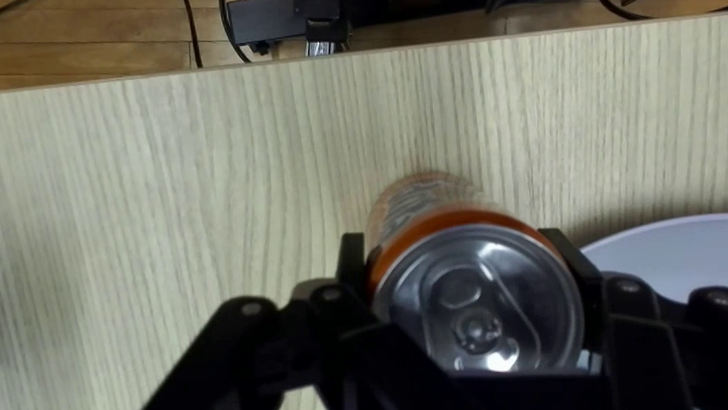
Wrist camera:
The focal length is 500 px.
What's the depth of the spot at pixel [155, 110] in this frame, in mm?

222 mm

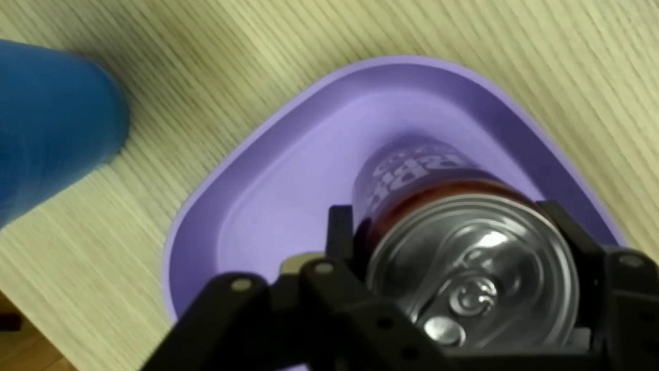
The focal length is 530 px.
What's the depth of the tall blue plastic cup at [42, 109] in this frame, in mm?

182 mm

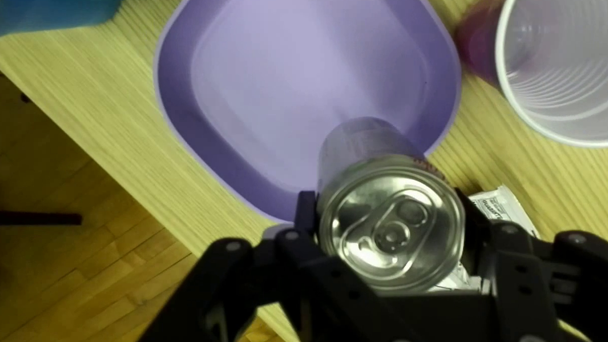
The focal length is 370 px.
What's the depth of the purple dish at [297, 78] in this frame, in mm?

271 mm

